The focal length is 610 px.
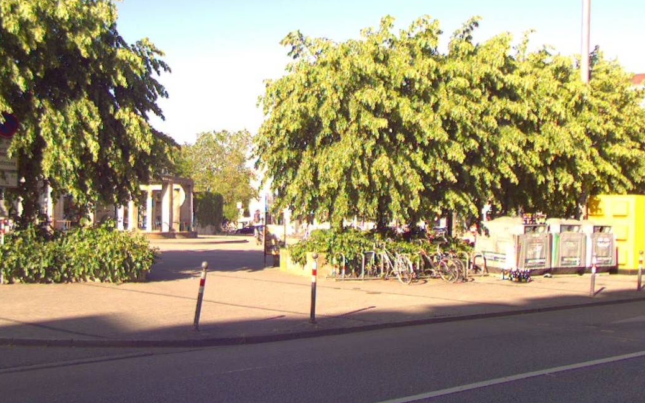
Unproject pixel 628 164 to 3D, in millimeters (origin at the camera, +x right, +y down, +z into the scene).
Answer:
(10069, -1183, 22314)

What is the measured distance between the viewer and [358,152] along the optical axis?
16404mm

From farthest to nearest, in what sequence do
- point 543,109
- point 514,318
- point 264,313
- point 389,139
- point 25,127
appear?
point 543,109 → point 389,139 → point 25,127 → point 514,318 → point 264,313

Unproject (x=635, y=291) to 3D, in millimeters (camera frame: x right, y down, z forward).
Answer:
(7023, 1990, 15198)

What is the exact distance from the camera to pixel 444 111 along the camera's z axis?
698 inches

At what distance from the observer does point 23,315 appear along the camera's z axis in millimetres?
8588

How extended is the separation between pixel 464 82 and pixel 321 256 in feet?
21.1

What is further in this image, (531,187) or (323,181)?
(531,187)

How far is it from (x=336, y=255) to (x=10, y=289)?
8.10 meters

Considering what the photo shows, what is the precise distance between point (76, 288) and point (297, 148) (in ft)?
24.7

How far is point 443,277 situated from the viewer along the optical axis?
1628cm

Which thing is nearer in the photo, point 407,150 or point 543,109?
point 407,150

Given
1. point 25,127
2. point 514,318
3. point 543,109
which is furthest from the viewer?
point 543,109

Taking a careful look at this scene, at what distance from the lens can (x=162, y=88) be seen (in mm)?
14471

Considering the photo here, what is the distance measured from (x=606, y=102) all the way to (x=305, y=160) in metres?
10.3

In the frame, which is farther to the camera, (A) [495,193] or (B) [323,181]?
(A) [495,193]

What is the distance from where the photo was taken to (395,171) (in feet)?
51.0

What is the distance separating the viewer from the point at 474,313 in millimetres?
11346

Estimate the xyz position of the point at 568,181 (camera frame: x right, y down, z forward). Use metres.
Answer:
(7.94, -0.61, 21.64)

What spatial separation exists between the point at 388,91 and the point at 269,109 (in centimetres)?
314

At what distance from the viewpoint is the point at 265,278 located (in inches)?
575

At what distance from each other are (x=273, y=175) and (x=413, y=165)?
3.85 meters

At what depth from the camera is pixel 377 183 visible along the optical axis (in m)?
16.2
